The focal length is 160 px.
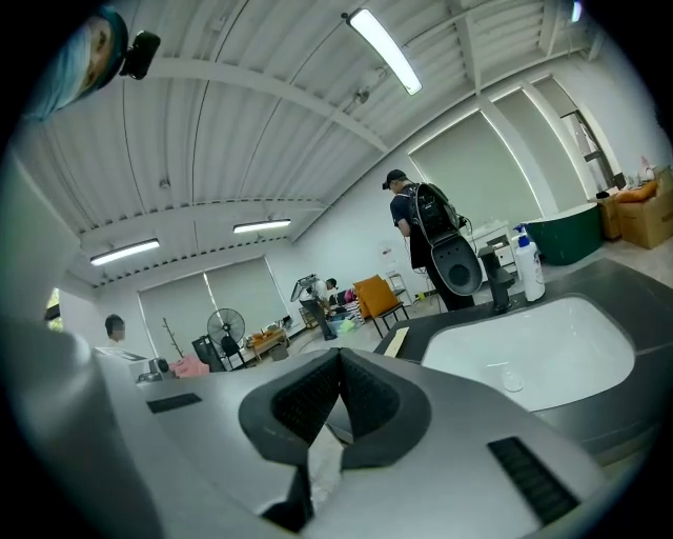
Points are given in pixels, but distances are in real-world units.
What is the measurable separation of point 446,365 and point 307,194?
3.56 metres

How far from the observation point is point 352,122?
1.63m

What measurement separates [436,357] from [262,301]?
4588 millimetres

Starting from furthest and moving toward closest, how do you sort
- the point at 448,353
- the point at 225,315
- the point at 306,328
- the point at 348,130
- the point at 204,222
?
the point at 306,328, the point at 225,315, the point at 204,222, the point at 348,130, the point at 448,353

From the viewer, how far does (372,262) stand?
345.8cm

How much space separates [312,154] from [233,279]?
3.60 m

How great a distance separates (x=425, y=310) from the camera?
2.38 meters

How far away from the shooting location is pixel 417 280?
2899mm

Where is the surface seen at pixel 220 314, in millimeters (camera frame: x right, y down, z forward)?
(-2544, 938, 2868)

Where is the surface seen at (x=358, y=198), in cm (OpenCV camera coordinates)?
(41.9, -159.0, 330.4)

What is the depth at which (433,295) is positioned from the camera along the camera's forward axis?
2.77 metres

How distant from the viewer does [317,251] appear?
4.50 metres

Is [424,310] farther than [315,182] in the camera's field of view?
No

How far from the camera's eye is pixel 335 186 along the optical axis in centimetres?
333.5

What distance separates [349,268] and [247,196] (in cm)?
270.3

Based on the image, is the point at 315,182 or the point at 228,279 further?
the point at 228,279

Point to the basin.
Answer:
(537, 343)

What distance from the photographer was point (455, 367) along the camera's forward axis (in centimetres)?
28.6
